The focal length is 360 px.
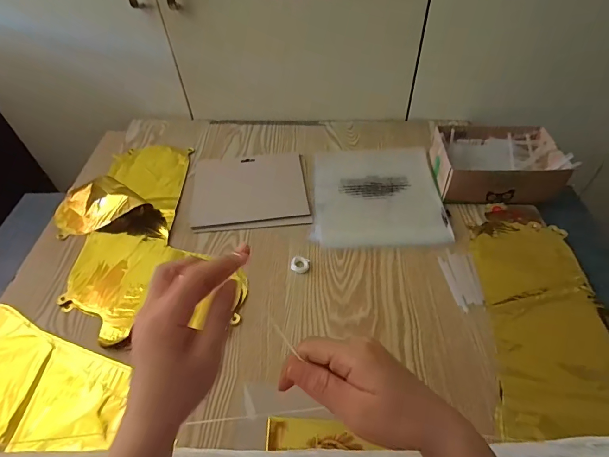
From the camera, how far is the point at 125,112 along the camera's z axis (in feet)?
4.45

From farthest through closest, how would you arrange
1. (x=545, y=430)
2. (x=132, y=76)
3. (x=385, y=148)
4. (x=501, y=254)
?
(x=132, y=76)
(x=385, y=148)
(x=501, y=254)
(x=545, y=430)

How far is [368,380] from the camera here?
23.1 cm

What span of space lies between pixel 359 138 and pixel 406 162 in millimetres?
122

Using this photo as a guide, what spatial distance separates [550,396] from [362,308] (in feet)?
0.73

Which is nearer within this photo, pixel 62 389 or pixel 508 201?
pixel 62 389

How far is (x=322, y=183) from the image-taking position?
0.65m

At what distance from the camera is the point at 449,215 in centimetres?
58.8

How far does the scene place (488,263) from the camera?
1.708 ft

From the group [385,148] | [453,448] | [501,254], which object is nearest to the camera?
[453,448]

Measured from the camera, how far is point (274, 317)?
478mm

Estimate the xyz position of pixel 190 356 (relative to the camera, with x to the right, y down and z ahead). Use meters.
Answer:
(-0.072, 0.081, 0.229)

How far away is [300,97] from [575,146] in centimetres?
67.3

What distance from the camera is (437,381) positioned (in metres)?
0.42

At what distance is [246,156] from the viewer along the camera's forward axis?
27.87 inches

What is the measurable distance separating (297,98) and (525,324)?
22.57 inches

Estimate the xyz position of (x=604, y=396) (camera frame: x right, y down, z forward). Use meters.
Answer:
(0.324, 0.182, 0.395)

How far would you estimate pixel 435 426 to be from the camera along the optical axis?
0.757 ft

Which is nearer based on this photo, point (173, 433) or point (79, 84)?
point (173, 433)

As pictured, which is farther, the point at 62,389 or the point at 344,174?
the point at 344,174

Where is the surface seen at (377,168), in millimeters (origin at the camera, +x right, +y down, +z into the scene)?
(133, -109, 665)

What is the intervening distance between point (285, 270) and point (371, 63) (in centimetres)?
46.8

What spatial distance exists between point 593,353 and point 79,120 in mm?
1453
